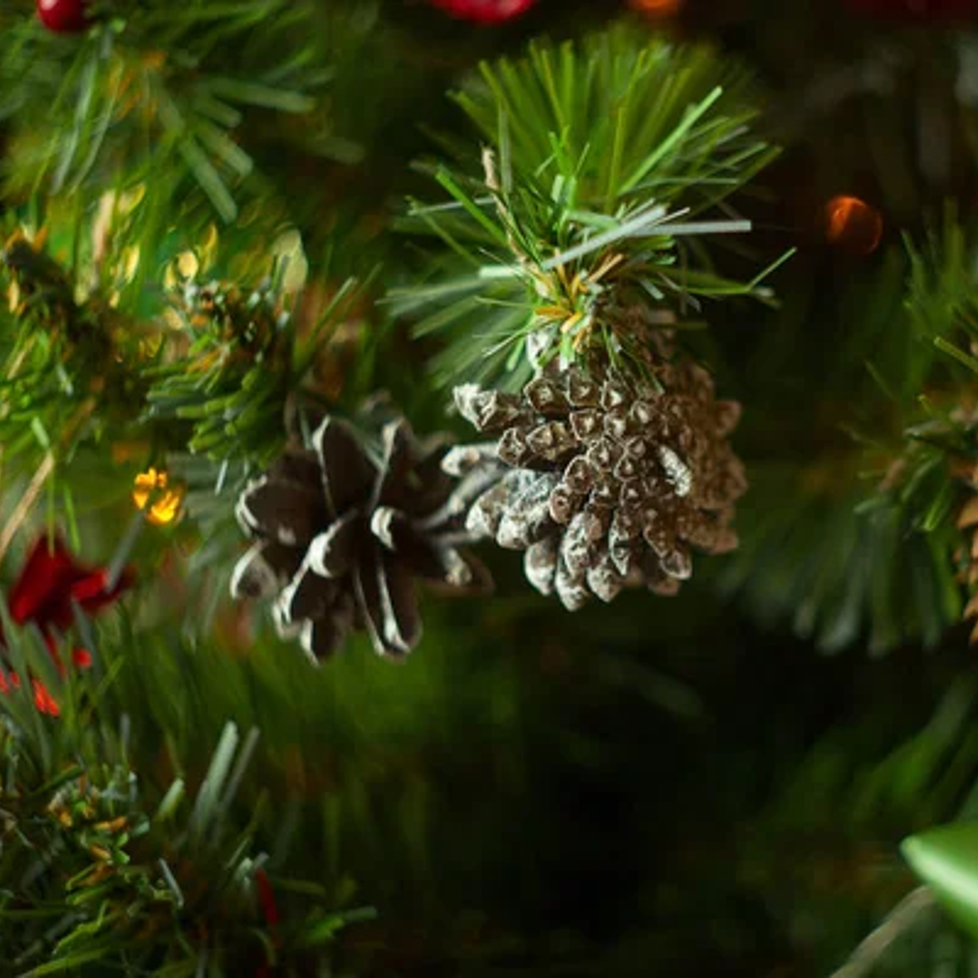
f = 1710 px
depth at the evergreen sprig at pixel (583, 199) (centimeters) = 32
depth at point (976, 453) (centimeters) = 37
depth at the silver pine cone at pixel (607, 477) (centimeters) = 32
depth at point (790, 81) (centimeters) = 46
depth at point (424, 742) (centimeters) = 43
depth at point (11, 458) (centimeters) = 37
